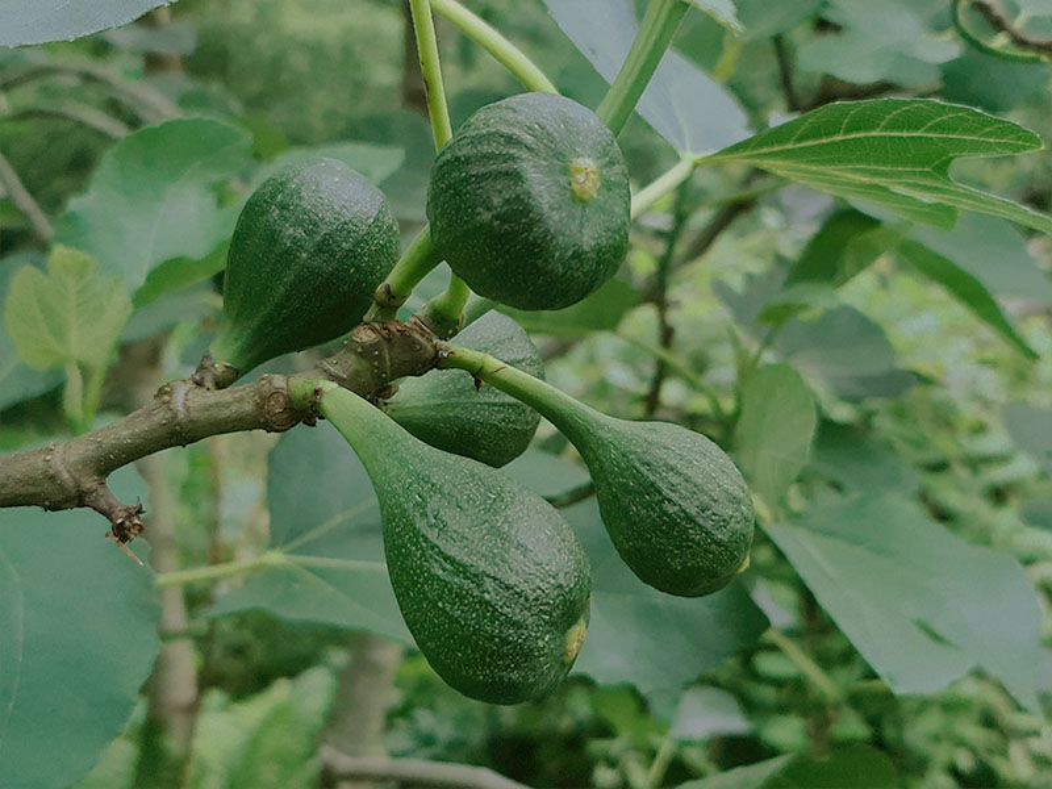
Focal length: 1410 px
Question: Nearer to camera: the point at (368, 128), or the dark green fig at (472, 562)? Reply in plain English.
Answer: The dark green fig at (472, 562), it seems.

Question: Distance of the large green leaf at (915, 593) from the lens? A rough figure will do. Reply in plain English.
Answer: I'd estimate 0.41 metres.

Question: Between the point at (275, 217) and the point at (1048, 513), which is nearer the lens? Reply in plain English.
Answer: It's the point at (275, 217).

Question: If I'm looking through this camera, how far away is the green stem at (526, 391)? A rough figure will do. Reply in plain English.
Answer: Estimated at 0.27 metres.

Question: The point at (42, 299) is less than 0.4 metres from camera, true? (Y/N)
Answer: Y

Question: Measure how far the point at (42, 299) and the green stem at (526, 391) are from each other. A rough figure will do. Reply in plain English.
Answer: Looks like 0.13 metres.

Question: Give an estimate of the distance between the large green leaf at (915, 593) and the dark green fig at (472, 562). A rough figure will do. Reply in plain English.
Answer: I'd say 0.21 metres.

